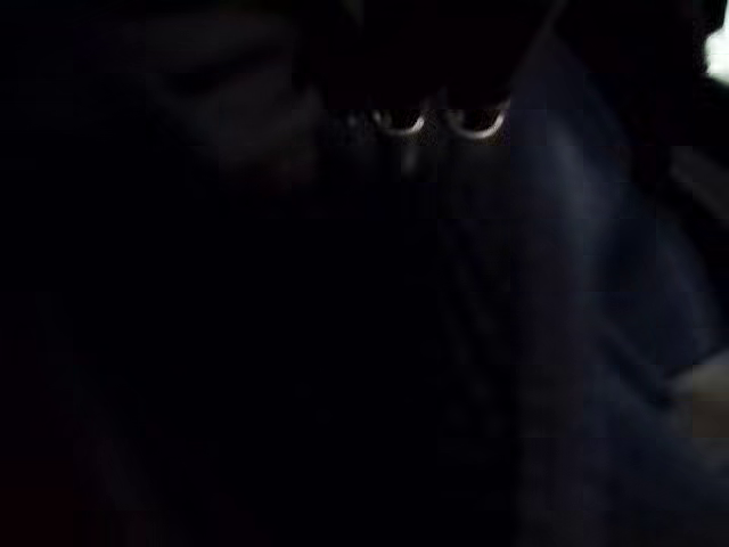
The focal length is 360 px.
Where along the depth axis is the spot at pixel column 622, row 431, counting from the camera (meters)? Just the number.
0.079
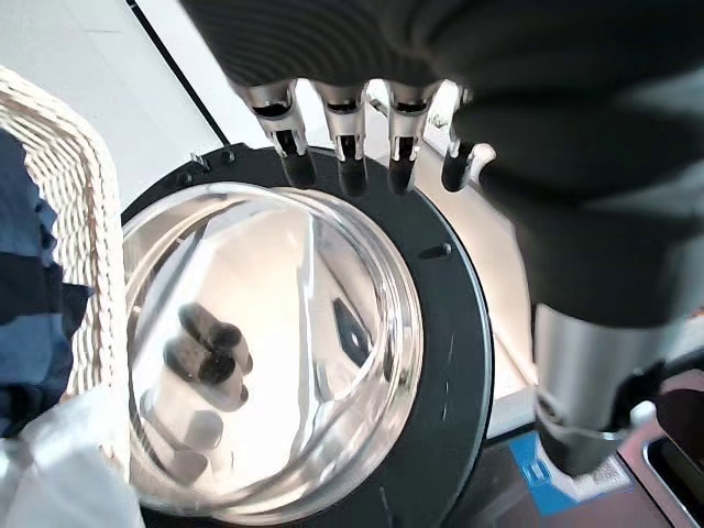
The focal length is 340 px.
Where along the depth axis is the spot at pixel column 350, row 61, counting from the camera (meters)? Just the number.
0.073
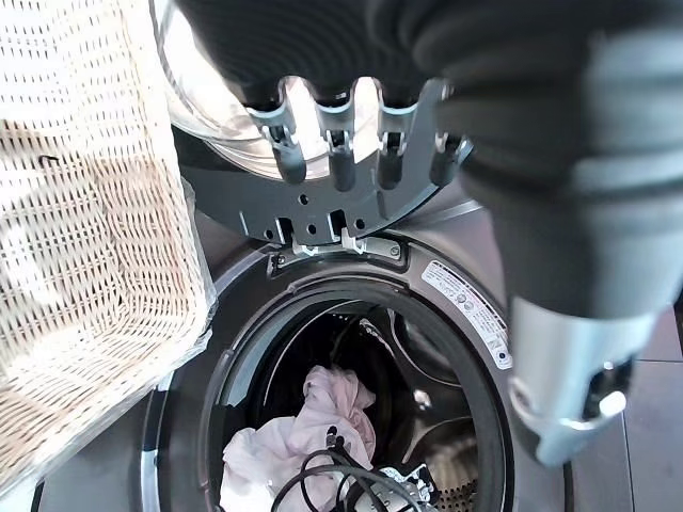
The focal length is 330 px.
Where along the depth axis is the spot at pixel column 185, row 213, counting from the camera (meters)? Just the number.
0.280
